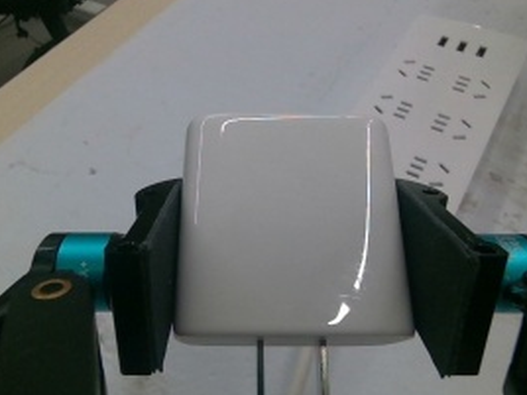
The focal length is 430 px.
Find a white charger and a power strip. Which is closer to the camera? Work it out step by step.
White charger: pixel (292, 276), depth ≈ 9.4 cm
Power strip: pixel (437, 95), depth ≈ 28.8 cm
Compare the depths: 9.4 < 28.8
Closer: white charger
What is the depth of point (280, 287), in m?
0.093
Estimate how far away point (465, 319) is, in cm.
7.4
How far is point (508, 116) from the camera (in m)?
0.310
